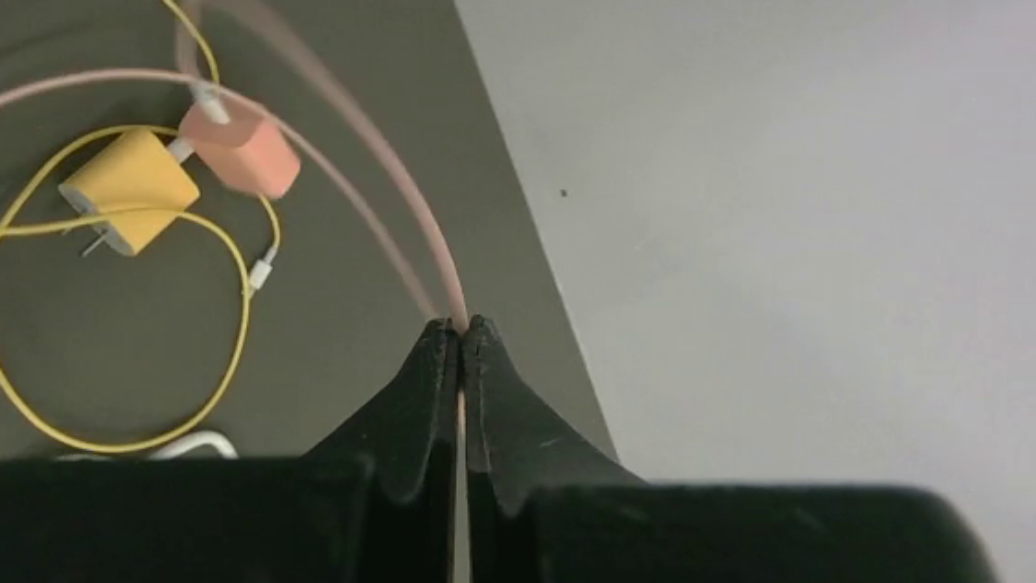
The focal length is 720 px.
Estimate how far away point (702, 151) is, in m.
0.436
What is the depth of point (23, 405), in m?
0.311
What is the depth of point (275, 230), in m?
0.397
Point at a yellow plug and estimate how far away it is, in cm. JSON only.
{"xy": [135, 173], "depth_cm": 31.8}
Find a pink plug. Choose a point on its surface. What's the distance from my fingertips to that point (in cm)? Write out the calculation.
Where the fingertips would meet: at (461, 336), depth ~ 14.9 cm
Pink plug: at (245, 151), depth ~ 33.7 cm
Forward = object depth - fingertip depth = 33.7 - 14.9 = 18.8 cm
Right of the fingertips ~ -10.0 cm
Down from the fingertips ~ -6.3 cm
Total distance = sqrt(forward**2 + right**2 + down**2) = sqrt(18.8**2 + (-10.0)**2 + (-6.3)**2) = 22.2 cm
